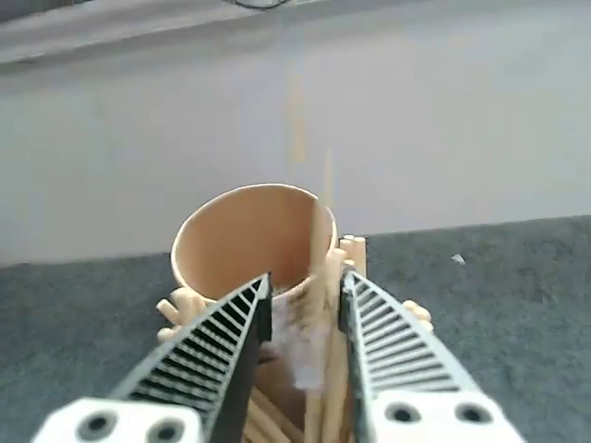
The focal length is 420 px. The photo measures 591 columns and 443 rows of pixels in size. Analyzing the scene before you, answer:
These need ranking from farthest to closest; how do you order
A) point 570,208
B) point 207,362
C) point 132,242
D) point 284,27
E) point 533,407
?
point 132,242, point 570,208, point 284,27, point 533,407, point 207,362

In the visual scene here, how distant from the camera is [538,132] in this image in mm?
361

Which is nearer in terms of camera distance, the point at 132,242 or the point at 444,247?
the point at 444,247

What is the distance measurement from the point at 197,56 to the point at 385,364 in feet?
1.081

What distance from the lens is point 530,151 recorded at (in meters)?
0.372

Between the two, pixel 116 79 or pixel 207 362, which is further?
pixel 116 79

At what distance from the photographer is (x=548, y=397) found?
0.278m

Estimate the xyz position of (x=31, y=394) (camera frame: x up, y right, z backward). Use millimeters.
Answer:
(-148, -225, -355)

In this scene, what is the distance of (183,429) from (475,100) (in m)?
0.352

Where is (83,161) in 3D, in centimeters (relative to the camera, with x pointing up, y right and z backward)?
(6.1, -21.7, -42.9)

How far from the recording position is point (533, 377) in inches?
11.43

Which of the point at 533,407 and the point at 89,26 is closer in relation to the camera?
the point at 533,407

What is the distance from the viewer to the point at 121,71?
370 millimetres

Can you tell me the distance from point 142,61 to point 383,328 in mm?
343

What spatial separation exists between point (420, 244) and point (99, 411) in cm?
37.5

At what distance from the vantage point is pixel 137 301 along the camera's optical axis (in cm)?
42.4

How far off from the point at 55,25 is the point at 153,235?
22.4cm

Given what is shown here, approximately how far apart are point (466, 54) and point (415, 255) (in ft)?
0.592

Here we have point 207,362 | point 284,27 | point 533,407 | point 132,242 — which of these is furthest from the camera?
point 132,242

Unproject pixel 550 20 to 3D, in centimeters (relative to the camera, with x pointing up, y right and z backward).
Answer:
(14.8, 18.9, -30.8)

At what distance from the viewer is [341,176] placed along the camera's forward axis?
40.5cm

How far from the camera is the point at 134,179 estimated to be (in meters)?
0.435

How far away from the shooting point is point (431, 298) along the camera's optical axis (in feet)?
1.180
